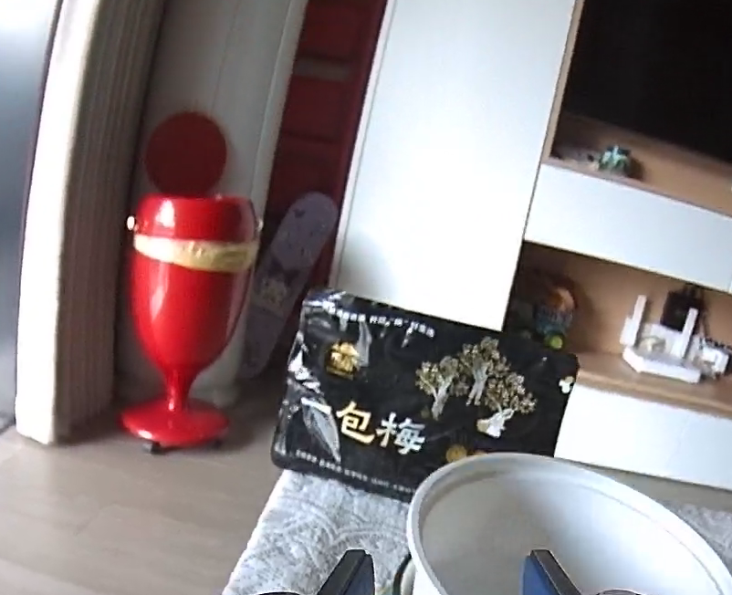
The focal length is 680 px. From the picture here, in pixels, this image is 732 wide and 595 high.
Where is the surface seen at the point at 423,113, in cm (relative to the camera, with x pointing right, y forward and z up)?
(13.5, 166.0, 46.1)

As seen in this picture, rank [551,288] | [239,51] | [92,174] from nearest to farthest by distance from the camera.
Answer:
[92,174]
[239,51]
[551,288]

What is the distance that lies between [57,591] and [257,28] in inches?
49.85

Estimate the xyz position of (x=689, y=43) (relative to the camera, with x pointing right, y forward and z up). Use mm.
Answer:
(849, 1627, 726)

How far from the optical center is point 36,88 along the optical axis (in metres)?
1.261

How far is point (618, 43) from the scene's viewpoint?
5.400ft

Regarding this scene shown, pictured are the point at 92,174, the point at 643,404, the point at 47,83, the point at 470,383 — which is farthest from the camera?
the point at 643,404

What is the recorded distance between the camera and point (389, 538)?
50.8 cm

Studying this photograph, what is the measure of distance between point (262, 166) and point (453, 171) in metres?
0.470

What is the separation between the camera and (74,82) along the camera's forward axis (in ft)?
4.039

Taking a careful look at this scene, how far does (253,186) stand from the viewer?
5.399ft

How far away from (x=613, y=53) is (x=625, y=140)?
254 millimetres

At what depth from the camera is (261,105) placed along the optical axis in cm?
160.7

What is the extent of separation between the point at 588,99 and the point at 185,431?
1.296 meters

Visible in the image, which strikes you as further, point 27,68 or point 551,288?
point 551,288

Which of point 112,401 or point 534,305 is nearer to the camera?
point 112,401

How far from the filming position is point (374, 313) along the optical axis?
0.561 meters

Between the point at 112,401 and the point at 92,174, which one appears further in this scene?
the point at 112,401

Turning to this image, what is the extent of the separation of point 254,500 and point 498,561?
1.115 metres

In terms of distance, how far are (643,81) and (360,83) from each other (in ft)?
2.584

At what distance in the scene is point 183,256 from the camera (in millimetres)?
1339

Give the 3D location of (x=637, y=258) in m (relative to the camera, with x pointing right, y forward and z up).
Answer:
(0.696, 1.673, 0.114)

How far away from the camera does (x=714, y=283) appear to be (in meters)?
1.657
